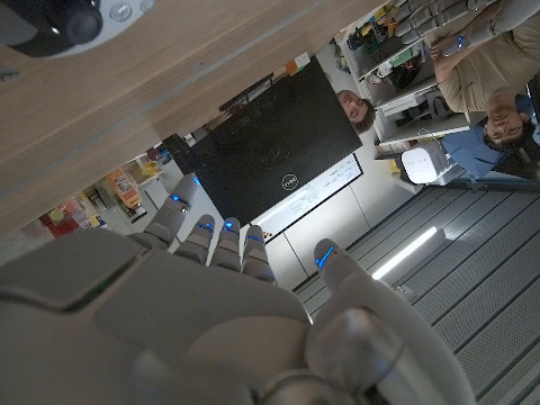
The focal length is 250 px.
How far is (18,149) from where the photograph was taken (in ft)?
0.96

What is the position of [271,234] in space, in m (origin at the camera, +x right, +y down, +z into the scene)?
(0.018, 0.274, 2.271)

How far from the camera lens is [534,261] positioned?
139.2cm

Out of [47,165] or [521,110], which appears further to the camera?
[521,110]

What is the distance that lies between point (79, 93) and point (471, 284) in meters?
2.00

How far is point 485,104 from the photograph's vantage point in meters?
1.43

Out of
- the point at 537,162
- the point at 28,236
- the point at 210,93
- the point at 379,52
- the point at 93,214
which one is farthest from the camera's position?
the point at 379,52

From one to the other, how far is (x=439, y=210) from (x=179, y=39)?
2.47m

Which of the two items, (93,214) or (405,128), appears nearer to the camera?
(93,214)

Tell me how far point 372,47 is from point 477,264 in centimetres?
167.7

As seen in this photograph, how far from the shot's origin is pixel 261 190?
3.290 ft

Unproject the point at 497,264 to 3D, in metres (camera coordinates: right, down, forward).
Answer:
(1.417, 0.360, 1.504)

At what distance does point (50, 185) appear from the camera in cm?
46.9

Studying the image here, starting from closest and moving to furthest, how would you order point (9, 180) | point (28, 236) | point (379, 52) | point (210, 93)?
point (9, 180)
point (210, 93)
point (28, 236)
point (379, 52)

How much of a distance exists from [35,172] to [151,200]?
2.14 m

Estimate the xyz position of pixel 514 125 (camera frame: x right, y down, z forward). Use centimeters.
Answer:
(134.5, -39.0, 134.3)

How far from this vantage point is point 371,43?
6.660 ft

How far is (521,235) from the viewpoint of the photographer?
155.4 cm

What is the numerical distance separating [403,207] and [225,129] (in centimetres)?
217.4

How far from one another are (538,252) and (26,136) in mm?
2194

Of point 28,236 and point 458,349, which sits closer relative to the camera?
point 28,236

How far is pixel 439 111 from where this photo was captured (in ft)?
6.00

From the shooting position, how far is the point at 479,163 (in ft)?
5.34
